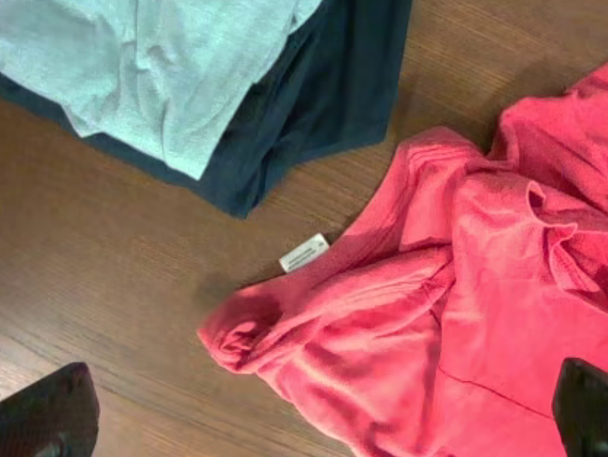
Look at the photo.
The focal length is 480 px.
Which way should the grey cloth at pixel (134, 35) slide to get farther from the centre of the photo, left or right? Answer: Left
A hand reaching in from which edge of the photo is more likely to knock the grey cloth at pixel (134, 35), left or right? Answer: Left
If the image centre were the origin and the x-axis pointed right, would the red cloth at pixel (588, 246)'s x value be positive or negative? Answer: Positive
